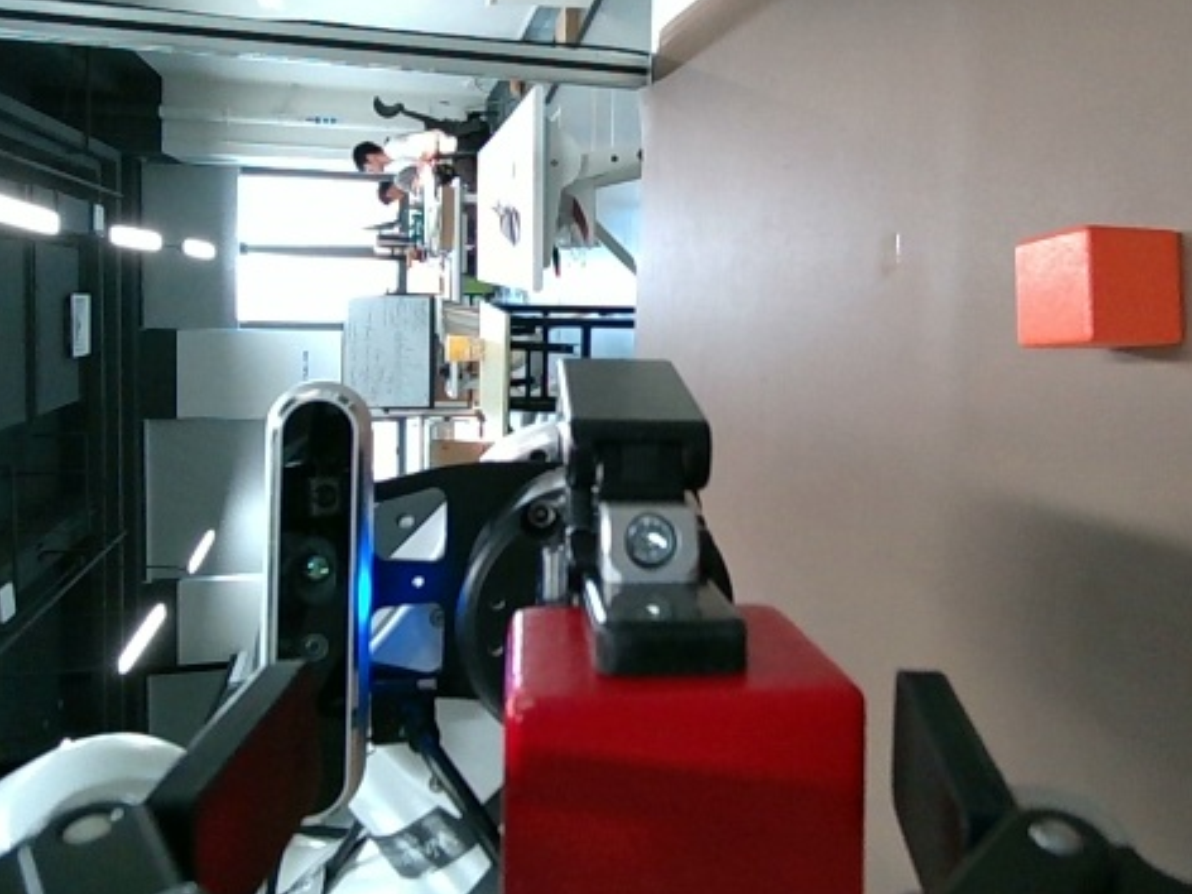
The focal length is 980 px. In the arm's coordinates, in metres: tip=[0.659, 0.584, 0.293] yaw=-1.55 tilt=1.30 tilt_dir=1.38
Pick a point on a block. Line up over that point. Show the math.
Block: at (685, 786)
Going straight down, the gripper lands at: (613, 693)
Gap right in the picture ~ 0.013 m
Gap up in the picture ~ -0.012 m
Picture right, in the arm's axes = (cos(yaw), sin(yaw)) = (cos(-1.55), sin(-1.55)) = (0.021, -1.000)
Picture up, in the arm's axes = (-sin(yaw), cos(yaw)) = (1.000, 0.021)
Move = gap right * picture right + gap up * picture up = 0.013 * (0.021, -1.000) + (-0.012) * (1.000, 0.021) = (-0.012, -0.013) m
Goal = tip + move = (0.659, 0.584) + (-0.012, -0.013) = (0.647, 0.571) m
Length of the move = sqrt((-0.012)**2 + (-0.013)**2) = 0.018 m
Lined up before moving (within 0.02 m)? 0.018 < 0.02, so yes
